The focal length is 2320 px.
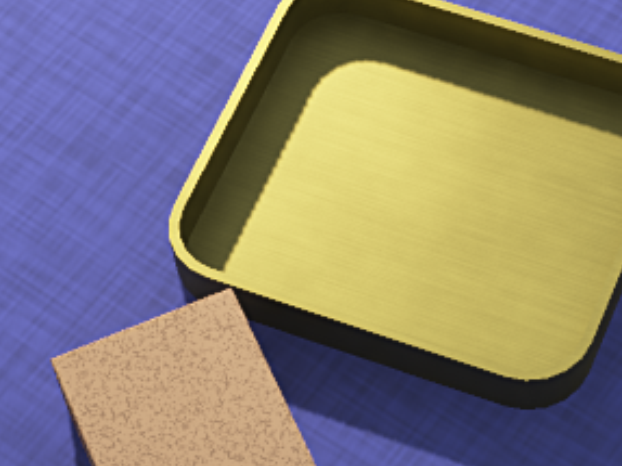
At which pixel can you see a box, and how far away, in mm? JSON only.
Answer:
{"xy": [189, 441], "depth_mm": 985}

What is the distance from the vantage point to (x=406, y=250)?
3.549 ft

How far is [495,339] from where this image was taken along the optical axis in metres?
1.05

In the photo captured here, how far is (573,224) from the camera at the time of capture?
1083mm

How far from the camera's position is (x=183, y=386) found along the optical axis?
3.278ft

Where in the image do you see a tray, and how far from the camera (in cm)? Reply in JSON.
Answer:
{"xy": [430, 189], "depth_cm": 109.9}

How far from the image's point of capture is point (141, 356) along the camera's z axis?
39.70 inches
